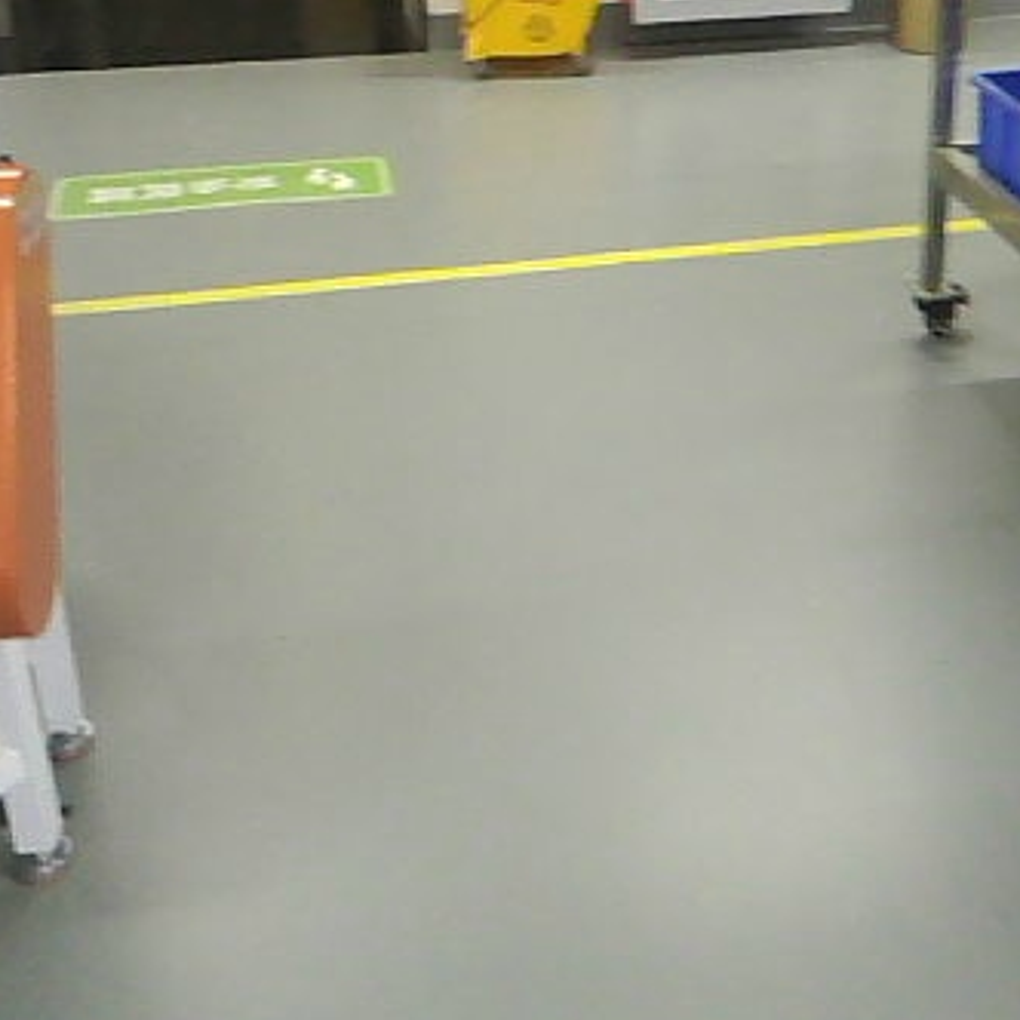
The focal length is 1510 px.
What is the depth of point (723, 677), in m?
1.999
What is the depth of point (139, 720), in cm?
194.7
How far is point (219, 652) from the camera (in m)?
2.066
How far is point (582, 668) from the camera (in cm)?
203.5
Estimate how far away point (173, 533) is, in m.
2.351
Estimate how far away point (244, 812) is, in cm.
182.8
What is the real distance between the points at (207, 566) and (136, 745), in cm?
39.5
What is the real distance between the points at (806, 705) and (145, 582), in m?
1.025
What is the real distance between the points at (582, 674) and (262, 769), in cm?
42.5
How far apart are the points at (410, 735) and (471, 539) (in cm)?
43.1
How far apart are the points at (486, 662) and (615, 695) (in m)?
0.191
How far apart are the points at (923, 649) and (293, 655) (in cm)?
86.5
